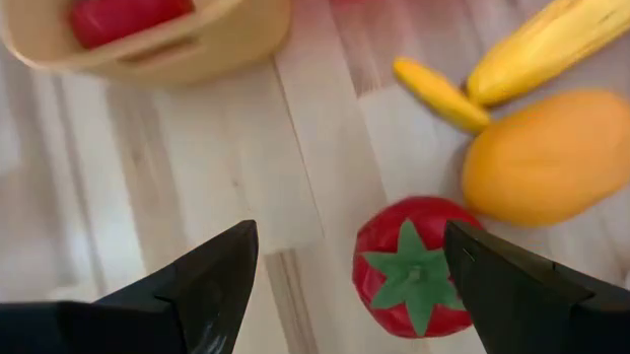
Input: In this photo, does the red tomato near (416, 277) lie less than 6 centimetres from the point the shot was taken from?
Output: No
Input: In this photo, does the surface at (256, 177) lie less than 10 centimetres from the point the shot was taken from?
Output: No
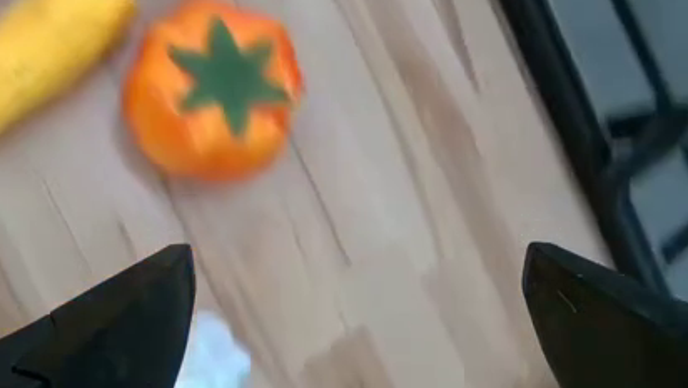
Input: In this photo, does the orange green-stemmed fruit near (214, 86) lie less than 38 centimetres from the point the shot was taken from?
Output: Yes
Input: In this photo, does the surface at (596, 191) lie less than 30 centimetres from the point the shot was taken from?
Output: No
